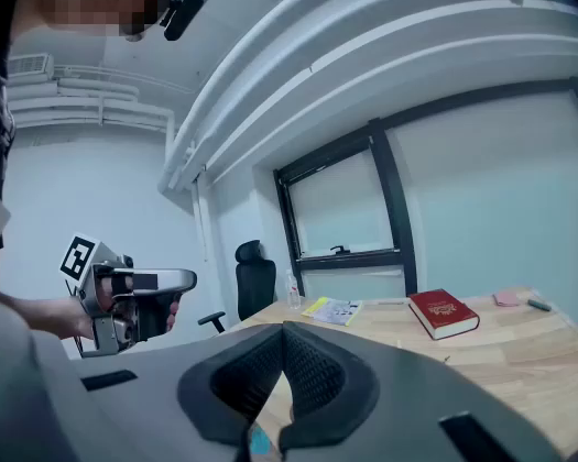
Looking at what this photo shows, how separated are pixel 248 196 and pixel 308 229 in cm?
60.9

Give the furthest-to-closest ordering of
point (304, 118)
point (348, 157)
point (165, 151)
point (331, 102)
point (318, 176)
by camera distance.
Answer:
point (165, 151), point (318, 176), point (348, 157), point (304, 118), point (331, 102)

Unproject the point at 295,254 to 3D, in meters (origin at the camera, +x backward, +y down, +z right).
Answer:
(-1.515, 0.219, 0.061)

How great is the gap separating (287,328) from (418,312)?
2.287 feet

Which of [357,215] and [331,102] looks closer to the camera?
[331,102]

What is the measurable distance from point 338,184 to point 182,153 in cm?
129.6

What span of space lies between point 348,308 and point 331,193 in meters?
0.882

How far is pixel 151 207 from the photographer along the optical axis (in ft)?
4.739

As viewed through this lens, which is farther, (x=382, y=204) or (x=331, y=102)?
(x=382, y=204)

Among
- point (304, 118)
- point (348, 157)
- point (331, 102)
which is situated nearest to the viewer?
point (331, 102)

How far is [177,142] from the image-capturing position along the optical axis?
1.053 metres

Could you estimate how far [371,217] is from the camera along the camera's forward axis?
1.121 meters

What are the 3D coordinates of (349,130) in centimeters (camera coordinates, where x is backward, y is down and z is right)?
(-106.8, -73.0, 43.7)

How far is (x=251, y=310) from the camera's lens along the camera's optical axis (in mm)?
1236

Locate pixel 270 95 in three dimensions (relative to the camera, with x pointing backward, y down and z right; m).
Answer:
(-0.848, -0.825, -0.108)

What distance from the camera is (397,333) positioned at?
0.467 meters

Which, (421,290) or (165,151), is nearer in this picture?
(421,290)

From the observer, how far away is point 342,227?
50.27 inches

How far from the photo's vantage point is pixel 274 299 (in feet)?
3.967

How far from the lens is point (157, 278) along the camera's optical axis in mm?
161

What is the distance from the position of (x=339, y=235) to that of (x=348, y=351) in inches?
50.99

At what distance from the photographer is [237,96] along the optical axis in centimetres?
85.4

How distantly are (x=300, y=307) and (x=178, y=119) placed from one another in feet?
8.074
